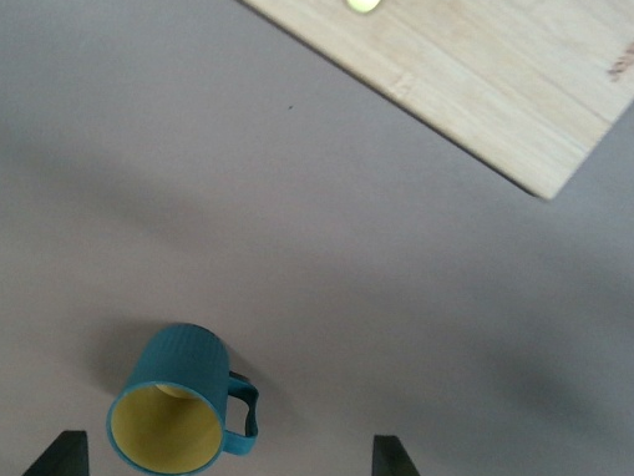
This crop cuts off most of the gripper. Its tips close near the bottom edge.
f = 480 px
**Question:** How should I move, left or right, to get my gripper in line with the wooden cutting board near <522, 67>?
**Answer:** right

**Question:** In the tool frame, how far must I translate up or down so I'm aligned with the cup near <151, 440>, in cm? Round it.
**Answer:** 8 centimeters down

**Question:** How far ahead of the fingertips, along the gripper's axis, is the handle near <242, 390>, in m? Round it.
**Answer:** about 0.26 meters

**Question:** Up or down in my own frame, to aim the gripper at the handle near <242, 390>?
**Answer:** down

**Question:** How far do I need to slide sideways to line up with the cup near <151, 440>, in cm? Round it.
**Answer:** 7 centimeters left

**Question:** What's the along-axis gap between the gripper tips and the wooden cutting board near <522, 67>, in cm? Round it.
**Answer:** about 18 centimeters

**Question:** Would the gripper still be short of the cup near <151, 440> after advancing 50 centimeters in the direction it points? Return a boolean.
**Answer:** false

